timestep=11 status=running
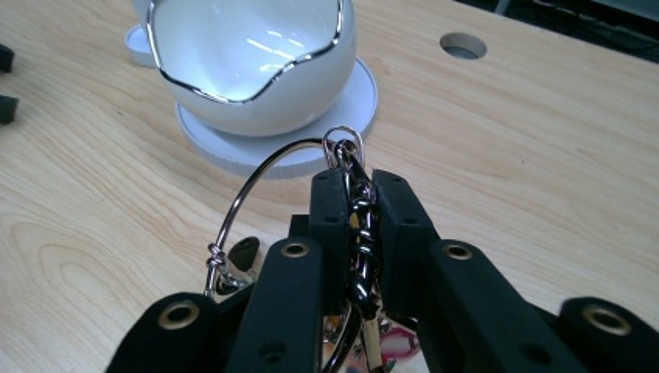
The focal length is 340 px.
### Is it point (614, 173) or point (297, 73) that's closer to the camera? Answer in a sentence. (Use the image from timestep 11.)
Point (297, 73) sits closer.

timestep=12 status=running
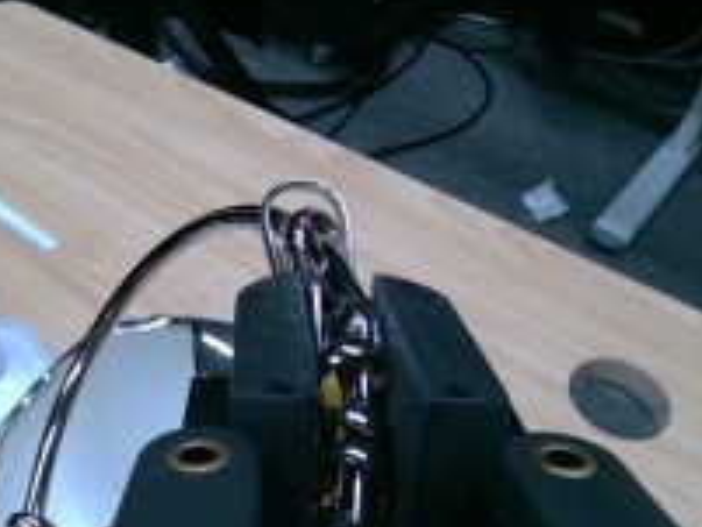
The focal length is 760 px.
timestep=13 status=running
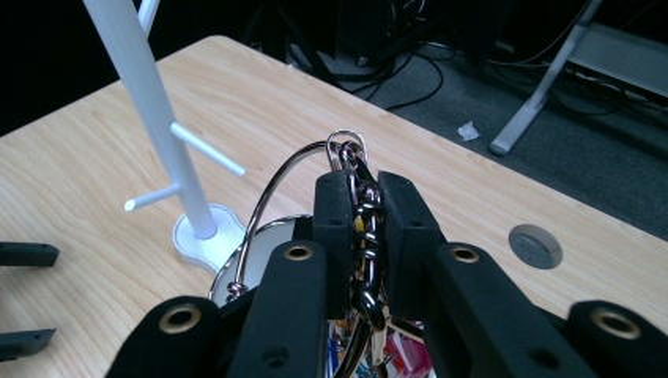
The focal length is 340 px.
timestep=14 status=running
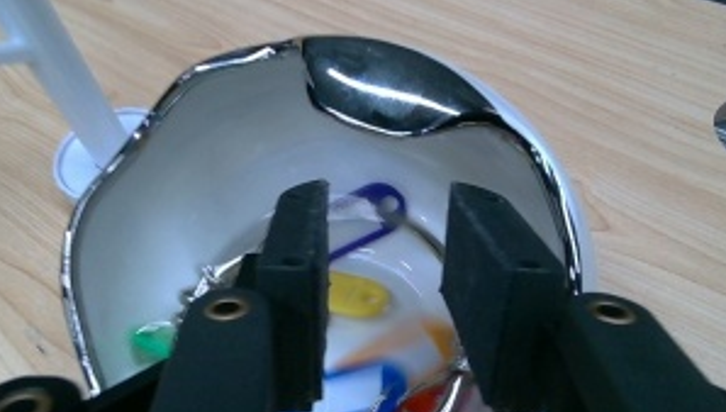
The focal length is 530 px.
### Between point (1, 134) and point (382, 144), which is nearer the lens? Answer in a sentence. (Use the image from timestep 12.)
It looks like point (1, 134) is nearer.

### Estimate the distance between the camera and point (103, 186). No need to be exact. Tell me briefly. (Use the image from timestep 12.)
Looks like 46 centimetres.

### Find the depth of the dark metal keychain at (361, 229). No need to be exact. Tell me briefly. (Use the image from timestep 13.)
9 centimetres.

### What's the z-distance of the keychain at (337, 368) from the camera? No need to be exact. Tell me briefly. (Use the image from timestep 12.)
10 centimetres from the camera.

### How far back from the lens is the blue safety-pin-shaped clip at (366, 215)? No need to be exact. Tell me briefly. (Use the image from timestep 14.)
Somewhere near 20 centimetres.

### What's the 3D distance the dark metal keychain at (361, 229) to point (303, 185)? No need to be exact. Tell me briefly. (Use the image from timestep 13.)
Best guess: 27 centimetres.

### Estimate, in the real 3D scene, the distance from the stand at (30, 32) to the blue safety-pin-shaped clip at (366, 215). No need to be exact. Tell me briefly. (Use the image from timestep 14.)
14 centimetres or so.

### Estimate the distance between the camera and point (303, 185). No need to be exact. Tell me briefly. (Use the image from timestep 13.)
Approximately 36 centimetres.

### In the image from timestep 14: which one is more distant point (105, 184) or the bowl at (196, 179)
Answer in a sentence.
The more distant is the bowl at (196, 179).

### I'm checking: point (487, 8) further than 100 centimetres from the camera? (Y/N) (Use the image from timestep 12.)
Y

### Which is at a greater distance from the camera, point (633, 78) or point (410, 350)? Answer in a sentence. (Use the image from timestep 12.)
It's point (633, 78).

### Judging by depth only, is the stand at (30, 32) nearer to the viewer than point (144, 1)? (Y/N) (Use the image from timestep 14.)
Y

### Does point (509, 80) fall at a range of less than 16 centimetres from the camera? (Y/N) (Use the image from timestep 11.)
N

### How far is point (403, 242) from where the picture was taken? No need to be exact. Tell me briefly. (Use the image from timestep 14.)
20 centimetres, roughly.

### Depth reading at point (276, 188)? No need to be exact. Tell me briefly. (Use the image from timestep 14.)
19 centimetres.

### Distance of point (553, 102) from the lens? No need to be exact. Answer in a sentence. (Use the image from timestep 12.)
The camera is 176 centimetres from point (553, 102).

